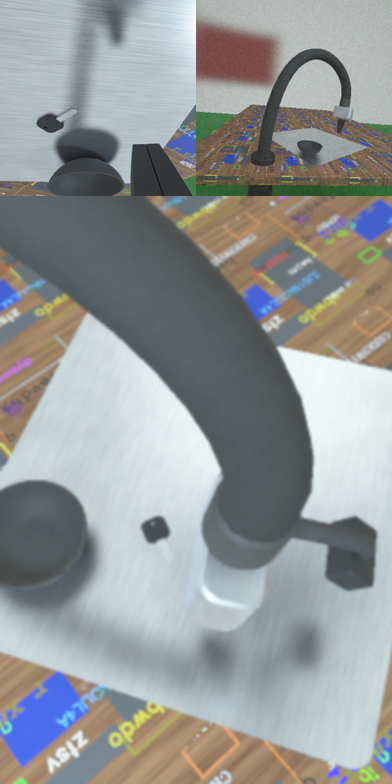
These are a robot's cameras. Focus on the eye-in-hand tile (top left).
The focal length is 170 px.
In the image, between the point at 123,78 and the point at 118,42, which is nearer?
the point at 118,42

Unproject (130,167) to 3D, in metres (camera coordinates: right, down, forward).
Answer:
(0.053, 0.113, 0.286)

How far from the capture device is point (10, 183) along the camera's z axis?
32.3 centimetres

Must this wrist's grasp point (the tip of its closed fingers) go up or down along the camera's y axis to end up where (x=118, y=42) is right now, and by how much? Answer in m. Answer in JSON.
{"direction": "up", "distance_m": 0.076}

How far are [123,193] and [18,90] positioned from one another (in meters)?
0.328

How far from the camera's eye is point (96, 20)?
12.2 centimetres

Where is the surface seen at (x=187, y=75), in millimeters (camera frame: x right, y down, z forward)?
(81, -21, 157)

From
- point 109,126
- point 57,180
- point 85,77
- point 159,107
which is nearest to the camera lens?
point 85,77

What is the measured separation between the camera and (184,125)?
0.689ft

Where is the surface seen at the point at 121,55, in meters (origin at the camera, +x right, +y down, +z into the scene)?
(0.019, -0.034, 0.142)

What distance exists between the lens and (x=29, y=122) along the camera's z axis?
19.9 centimetres

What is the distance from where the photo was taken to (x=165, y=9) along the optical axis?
0.388ft

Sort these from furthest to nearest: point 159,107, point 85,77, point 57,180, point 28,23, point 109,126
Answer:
point 57,180
point 109,126
point 159,107
point 85,77
point 28,23

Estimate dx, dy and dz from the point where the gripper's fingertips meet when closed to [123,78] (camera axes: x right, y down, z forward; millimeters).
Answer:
(-4, -50, 53)

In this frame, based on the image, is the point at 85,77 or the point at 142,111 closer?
the point at 85,77

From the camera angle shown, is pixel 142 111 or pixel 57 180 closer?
pixel 142 111

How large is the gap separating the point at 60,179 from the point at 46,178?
49 mm

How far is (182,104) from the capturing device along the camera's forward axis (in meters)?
0.184

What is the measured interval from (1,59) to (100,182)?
245 millimetres

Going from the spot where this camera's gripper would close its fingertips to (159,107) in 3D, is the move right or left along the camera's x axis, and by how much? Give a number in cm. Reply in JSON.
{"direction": "right", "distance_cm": 3.8}

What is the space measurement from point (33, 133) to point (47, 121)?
0.117 feet

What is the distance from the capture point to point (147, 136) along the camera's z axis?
22.5 centimetres

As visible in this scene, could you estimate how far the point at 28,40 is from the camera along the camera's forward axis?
13.1 centimetres

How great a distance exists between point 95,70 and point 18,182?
285 mm

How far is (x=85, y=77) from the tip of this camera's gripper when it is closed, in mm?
82

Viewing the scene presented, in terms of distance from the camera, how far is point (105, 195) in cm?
28.6

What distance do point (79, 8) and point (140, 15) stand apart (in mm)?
42
